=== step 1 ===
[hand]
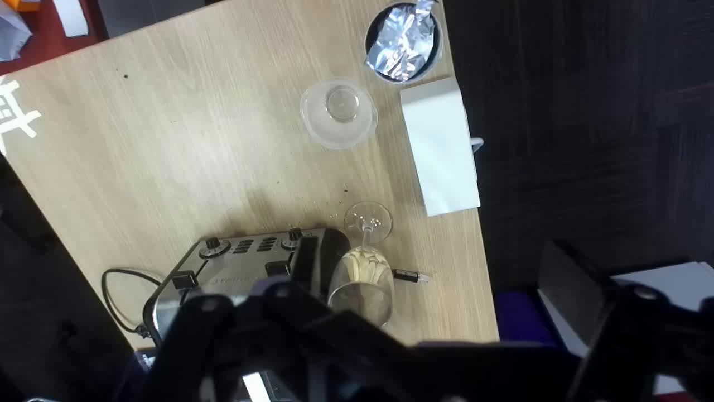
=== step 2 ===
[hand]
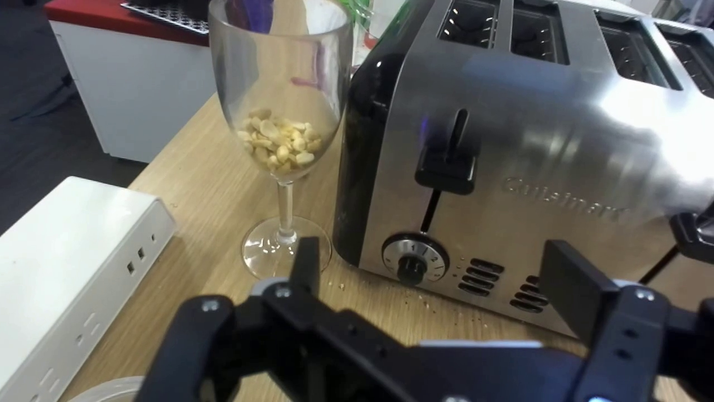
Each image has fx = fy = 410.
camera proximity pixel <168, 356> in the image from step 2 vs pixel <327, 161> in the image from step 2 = pixel <168, 356> in the image from step 2
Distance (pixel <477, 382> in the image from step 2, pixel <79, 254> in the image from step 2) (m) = 0.3
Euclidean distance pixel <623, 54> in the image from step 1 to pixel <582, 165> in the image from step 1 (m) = 0.4
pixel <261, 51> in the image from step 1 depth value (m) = 0.6
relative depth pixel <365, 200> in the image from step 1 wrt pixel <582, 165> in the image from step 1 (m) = -0.9
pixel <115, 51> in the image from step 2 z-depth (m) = 1.3
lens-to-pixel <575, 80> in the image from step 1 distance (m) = 1.4
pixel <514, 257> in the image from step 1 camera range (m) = 1.7
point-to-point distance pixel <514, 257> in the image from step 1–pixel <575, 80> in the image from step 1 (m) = 0.7
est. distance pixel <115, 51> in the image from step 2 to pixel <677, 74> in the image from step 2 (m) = 1.5
